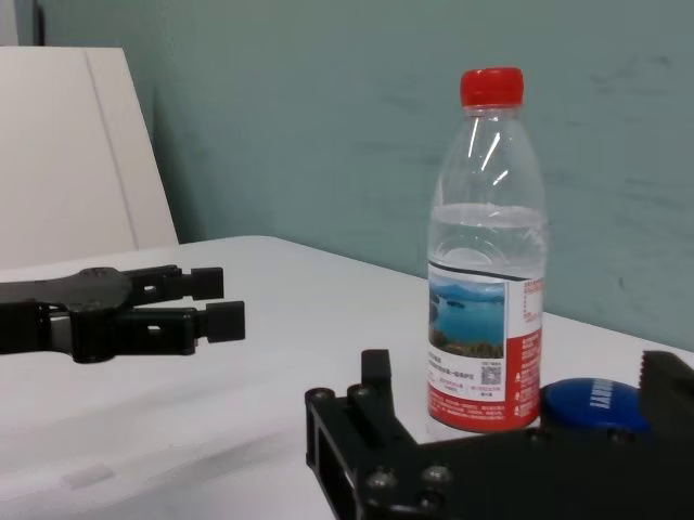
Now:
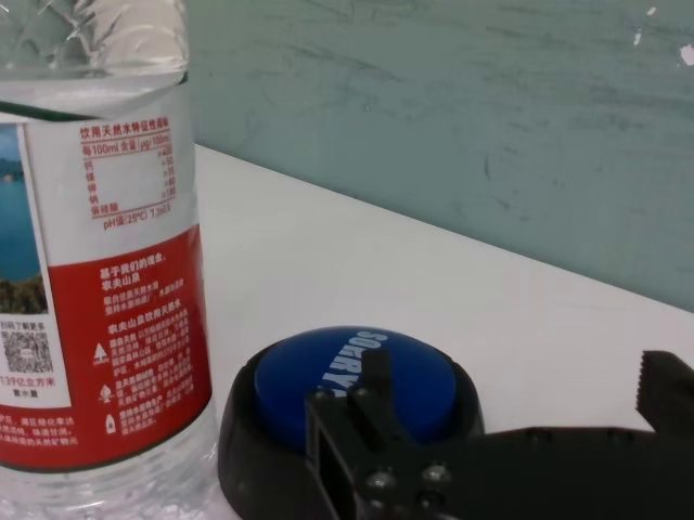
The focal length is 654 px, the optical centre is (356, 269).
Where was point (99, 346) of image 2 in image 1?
[518, 373]
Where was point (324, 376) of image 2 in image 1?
[590, 398]
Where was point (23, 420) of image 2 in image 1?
[482, 407]
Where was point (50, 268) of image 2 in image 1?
[507, 339]
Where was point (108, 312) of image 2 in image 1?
[522, 358]
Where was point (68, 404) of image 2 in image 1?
[504, 399]
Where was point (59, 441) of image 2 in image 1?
[496, 417]
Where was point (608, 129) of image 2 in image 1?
out of view
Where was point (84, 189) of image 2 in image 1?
[522, 306]
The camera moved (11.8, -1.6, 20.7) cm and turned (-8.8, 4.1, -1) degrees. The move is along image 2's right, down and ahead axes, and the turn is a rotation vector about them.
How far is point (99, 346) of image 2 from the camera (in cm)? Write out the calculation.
Same point in image 1: (518, 373)
Lens distortion: small
Corrected for the turn = (518, 373) rotated by (8.8, -4.1, 1) degrees = (466, 273)
Parallax in x = 466 - 99 = 367 px
Pixels from centre = 466 - 356 = 110 px
Depth = (focal length · move right - pixels from centre · move ahead) / parallax = (654 · 11.8 - 110 · 20.7) / 367 = (7717.2 - 2277) / 367 = 5440.2 / 367 = 14.8 cm
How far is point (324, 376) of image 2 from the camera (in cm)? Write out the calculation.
Same point in image 1: (590, 398)
Lens distortion: small
Corrected for the turn = (590, 398) rotated by (8.8, -4.1, 1) degrees = (533, 298)
Parallax in x = 533 - 324 = 209 px
Pixels from centre = 533 - 356 = 177 px
Depth = (focal length · move right - pixels from centre · move ahead) / parallax = (654 · 11.8 - 177 · 20.7) / 209 = (7717.2 - 3663.9) / 209 = 4053.3 / 209 = 19.4 cm
